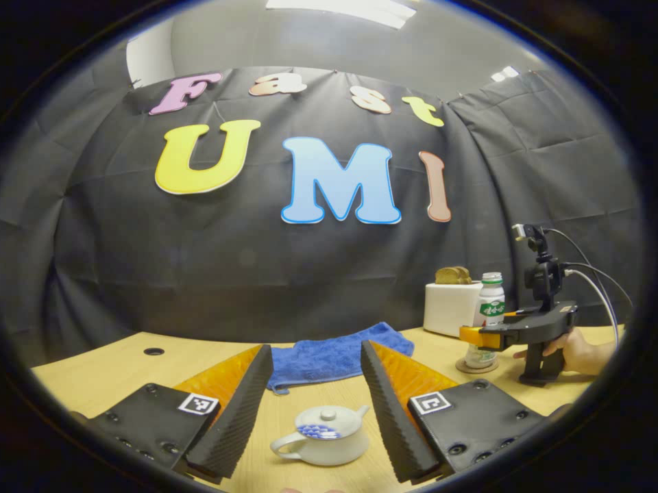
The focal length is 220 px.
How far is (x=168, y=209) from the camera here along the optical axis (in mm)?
506

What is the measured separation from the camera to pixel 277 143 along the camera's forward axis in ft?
2.002

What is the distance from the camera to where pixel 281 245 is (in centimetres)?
57.4

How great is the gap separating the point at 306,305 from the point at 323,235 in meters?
0.221

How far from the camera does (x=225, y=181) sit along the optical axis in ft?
1.792

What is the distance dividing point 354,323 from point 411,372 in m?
0.542

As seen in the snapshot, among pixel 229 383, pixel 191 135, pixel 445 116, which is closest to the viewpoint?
pixel 229 383

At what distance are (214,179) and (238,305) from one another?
0.405 m

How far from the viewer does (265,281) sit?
1.834 feet

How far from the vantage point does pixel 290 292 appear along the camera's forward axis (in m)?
0.571

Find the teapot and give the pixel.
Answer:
[322, 444]

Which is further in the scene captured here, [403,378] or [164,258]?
[164,258]

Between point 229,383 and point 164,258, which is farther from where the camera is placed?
point 164,258

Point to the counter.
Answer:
(101, 373)

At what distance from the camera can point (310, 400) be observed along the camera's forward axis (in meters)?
0.274

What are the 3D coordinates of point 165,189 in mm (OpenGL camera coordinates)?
(-478, 197, -501)

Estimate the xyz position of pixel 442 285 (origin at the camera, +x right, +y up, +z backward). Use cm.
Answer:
(32.4, -12.5, -56.3)

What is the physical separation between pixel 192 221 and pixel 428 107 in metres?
1.242

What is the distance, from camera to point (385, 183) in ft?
2.185
